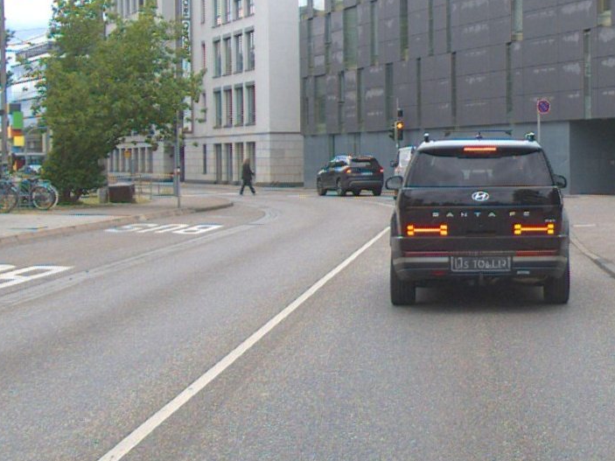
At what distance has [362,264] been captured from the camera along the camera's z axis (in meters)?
20.6

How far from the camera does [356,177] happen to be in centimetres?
5938

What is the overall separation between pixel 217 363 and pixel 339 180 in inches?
1941

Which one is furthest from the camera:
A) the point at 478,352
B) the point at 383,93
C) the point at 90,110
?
the point at 383,93

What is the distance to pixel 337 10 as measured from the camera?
78.5 meters

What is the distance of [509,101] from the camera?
5848 centimetres

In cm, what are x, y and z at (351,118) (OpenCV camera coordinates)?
(237, -575, 7613)

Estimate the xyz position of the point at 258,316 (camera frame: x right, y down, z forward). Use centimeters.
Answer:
(-47, 81, 1419)

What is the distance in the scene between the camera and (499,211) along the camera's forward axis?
13584 mm

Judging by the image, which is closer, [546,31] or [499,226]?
[499,226]

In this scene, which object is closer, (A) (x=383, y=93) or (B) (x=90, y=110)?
(B) (x=90, y=110)

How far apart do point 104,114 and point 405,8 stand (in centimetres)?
2918

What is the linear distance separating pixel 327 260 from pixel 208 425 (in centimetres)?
1332

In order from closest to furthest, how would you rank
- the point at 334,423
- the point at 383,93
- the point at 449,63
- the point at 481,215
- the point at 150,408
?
the point at 334,423
the point at 150,408
the point at 481,215
the point at 449,63
the point at 383,93

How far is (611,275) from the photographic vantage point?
17.6 metres

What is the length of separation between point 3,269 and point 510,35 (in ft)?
129

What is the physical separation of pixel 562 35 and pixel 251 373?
45282 mm

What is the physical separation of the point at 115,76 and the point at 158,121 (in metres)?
2.17

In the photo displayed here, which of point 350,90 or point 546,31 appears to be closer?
point 546,31

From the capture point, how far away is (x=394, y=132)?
226 ft

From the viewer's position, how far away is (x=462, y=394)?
30.4 feet

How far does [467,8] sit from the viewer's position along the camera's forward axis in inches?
2428

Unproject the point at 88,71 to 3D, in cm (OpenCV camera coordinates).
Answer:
(-700, -491, 4669)
